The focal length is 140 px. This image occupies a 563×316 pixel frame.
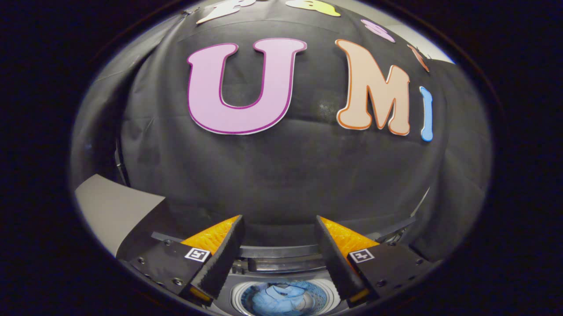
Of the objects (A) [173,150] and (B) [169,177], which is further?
(B) [169,177]

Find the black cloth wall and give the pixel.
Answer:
(281,175)

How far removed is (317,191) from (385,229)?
21.83 inches

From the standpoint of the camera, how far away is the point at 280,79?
25.7 cm

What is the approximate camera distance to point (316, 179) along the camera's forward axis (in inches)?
14.83

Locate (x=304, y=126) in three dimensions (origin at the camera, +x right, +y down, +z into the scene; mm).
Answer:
(43, -97, 316)

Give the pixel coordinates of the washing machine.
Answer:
(281, 267)

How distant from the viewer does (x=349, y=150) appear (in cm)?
34.8

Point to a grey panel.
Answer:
[109,210]

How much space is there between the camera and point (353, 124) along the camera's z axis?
29.2 cm

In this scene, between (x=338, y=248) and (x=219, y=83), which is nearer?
(x=338, y=248)

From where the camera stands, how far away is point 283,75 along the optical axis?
25.2cm

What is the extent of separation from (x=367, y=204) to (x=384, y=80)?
466mm

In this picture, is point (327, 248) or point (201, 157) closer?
point (327, 248)

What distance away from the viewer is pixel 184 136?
0.322m

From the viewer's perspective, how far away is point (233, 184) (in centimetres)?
38.0

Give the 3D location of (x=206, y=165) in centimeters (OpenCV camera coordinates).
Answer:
(-21.9, 0.5, 35.7)

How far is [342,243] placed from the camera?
0.087 m

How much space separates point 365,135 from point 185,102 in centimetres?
49.1

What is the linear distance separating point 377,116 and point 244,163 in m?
0.374
